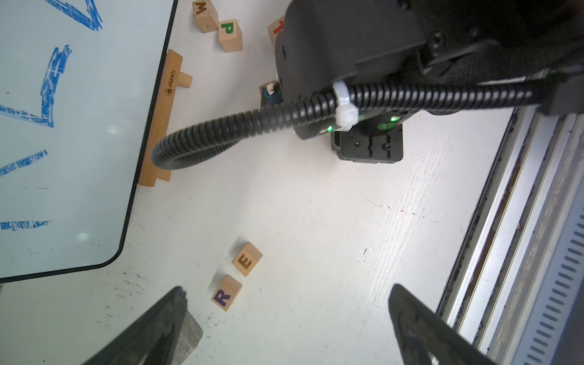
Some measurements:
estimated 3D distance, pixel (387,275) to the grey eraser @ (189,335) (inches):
12.1
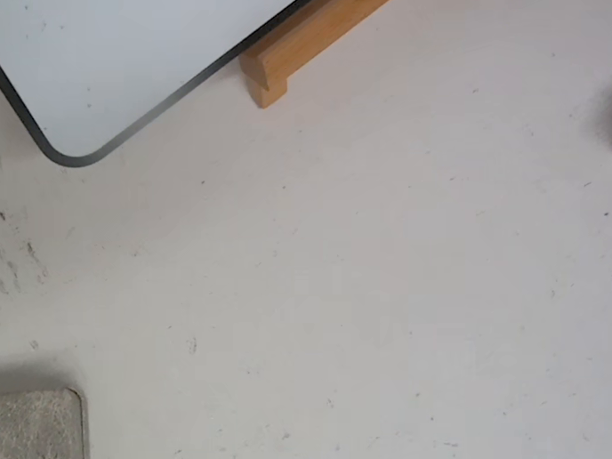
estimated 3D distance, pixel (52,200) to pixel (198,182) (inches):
3.5
